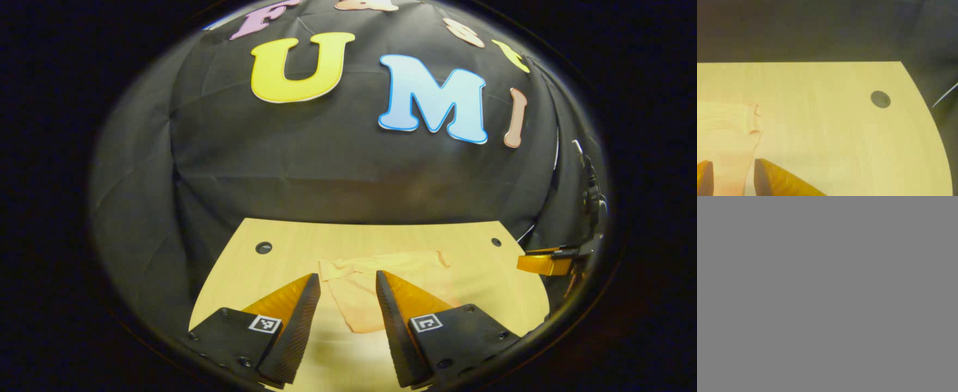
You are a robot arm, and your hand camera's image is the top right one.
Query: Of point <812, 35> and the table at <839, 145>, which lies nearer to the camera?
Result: Should be the table at <839, 145>.
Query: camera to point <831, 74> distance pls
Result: About 23.9 in from the camera.
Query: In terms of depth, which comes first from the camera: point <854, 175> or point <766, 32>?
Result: It looks like point <854, 175> is nearer.
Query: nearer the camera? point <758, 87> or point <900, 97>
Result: Point <758, 87> sits closer.
